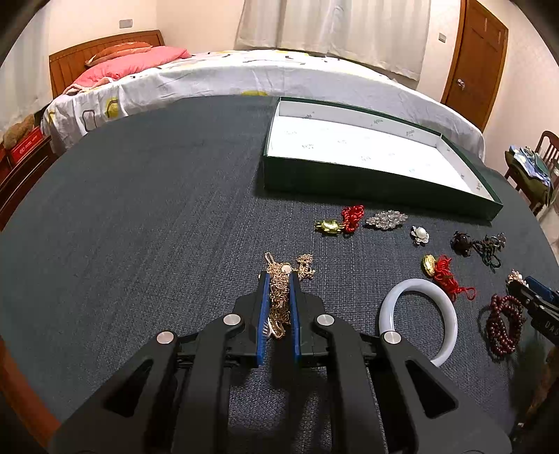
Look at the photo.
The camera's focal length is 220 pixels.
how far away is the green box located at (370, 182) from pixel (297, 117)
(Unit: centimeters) Approx. 21.4 cm
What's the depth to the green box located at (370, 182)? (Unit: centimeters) Approx. 17.8 cm
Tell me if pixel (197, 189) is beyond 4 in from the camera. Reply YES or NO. YES
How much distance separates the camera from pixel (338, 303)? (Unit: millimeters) Approx. 127 mm
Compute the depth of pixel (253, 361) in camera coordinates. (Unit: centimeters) Approx. 6.0 cm
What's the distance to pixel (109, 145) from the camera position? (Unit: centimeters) Approx. 26.3 cm
